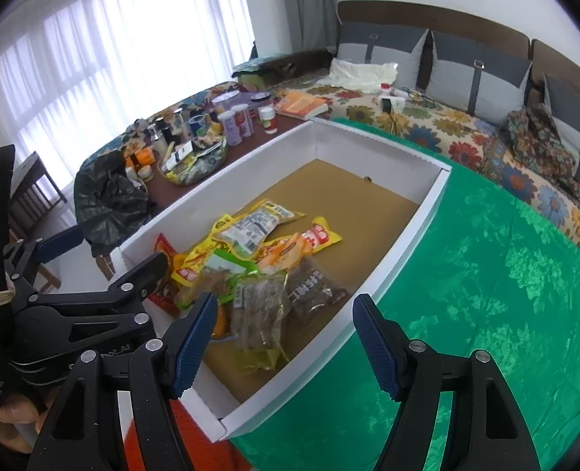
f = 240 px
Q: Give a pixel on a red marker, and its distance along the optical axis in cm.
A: I can't spot any red marker.
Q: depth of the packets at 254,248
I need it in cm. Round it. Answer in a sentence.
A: From where the picture was taken, the packets at 254,248 is about 37 centimetres away.
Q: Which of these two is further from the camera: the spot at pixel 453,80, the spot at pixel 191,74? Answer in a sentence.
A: In terms of distance to the camera, between the spot at pixel 453,80 and the spot at pixel 191,74 the larger belongs to the spot at pixel 191,74.
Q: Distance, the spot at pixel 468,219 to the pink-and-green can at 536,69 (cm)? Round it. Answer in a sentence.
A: I can't answer that: there isn't a pink-and-green can in the photo.
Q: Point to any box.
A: 404,248
